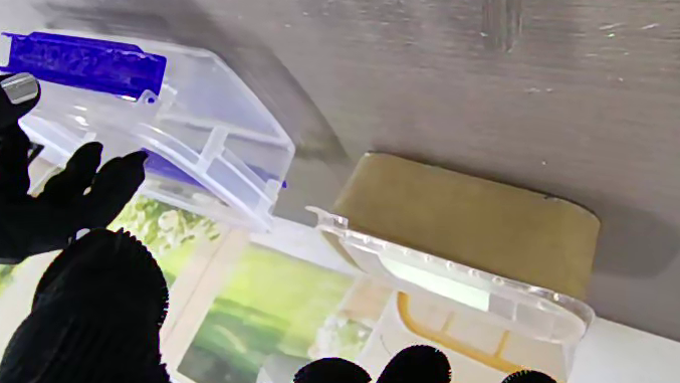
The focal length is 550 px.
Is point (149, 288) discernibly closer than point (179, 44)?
Yes

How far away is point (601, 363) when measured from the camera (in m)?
0.43

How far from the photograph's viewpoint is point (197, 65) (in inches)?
11.98

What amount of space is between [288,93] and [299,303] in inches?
12.25

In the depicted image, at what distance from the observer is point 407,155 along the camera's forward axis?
0.33m

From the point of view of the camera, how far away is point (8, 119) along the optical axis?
26.7cm

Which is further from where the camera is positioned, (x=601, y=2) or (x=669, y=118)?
(x=669, y=118)

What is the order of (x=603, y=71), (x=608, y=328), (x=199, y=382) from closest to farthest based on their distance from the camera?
(x=603, y=71) < (x=608, y=328) < (x=199, y=382)

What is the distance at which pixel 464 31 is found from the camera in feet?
0.68

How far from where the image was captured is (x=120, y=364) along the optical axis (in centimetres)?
6.9

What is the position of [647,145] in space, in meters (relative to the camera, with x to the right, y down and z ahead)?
(0.122, -0.018, 0.223)

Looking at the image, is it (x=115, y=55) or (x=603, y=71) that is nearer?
(x=603, y=71)

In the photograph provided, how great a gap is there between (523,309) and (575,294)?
3.3cm

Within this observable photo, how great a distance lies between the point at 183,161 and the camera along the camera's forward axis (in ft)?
0.97

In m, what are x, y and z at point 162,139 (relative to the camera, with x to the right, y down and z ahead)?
(-0.094, -0.027, 0.289)

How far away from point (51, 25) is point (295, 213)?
278 mm

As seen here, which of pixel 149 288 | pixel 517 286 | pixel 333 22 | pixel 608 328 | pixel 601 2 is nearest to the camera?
pixel 149 288

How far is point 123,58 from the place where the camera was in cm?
29.8

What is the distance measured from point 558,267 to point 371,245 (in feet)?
0.33

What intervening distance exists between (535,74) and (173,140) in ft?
0.60

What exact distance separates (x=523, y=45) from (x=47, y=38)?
0.28 meters

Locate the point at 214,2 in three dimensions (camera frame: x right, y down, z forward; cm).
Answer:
(-6.1, -9.1, 26.6)

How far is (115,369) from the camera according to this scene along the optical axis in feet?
0.22
